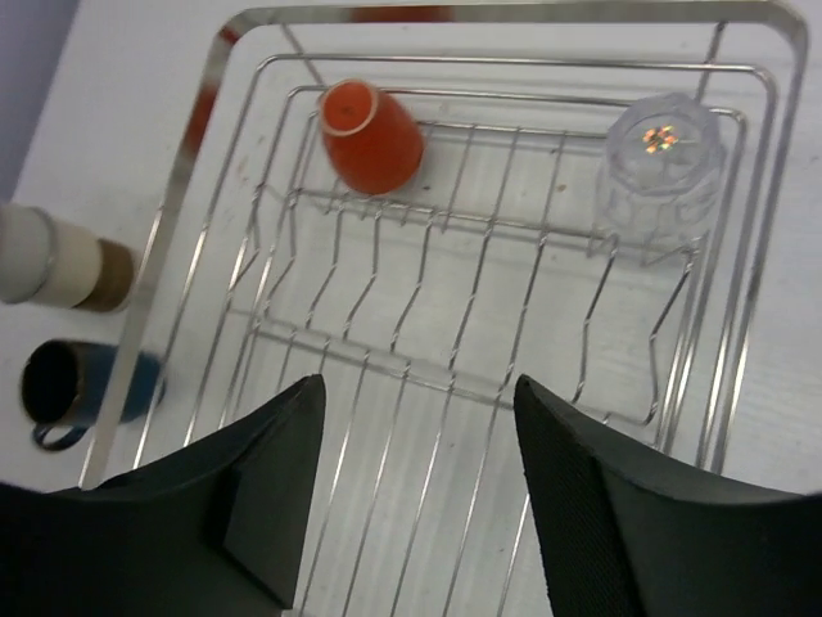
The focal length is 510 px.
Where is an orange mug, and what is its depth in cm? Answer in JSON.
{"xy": [370, 135], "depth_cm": 29.7}
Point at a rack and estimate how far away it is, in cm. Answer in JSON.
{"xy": [514, 59], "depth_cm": 34.1}
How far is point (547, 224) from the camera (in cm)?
32.5
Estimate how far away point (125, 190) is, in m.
0.473
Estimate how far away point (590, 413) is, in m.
0.299
